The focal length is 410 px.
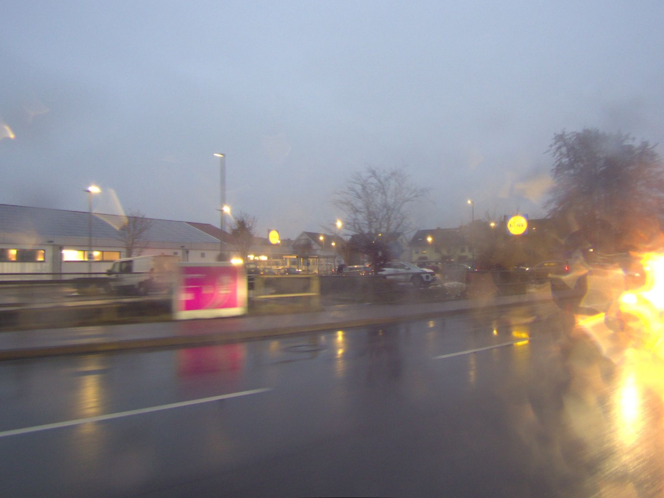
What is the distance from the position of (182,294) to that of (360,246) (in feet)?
46.8

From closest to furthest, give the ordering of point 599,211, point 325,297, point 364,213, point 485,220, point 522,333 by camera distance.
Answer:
point 522,333 → point 325,297 → point 364,213 → point 485,220 → point 599,211

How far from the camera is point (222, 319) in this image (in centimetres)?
1088

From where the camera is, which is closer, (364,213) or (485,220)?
(364,213)

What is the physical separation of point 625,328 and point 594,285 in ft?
56.5

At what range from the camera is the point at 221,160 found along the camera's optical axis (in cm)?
1832

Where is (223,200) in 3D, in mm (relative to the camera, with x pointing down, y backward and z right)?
(-2024, -18110, -4744)

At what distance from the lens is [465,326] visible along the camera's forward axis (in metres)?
17.5

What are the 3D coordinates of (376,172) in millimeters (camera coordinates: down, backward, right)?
(-4195, -23266, 2531)

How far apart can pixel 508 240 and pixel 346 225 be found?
58.9 ft

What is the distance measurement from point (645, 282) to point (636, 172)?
146 ft

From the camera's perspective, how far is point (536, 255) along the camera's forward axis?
47759mm

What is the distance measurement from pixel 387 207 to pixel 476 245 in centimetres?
1434

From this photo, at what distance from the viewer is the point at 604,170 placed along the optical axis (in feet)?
140

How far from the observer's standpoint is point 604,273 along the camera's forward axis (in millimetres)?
32163

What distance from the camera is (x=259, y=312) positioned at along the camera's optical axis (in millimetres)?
11106

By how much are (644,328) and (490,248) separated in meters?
28.1

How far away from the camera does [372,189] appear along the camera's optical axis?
21904 millimetres

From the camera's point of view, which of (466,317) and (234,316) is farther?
(466,317)

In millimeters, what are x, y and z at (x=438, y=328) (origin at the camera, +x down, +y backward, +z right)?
(3054, -16248, 4297)

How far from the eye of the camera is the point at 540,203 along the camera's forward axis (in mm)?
47293

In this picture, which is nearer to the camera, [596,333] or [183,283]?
[596,333]

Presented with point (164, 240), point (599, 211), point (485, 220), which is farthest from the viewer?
point (599, 211)
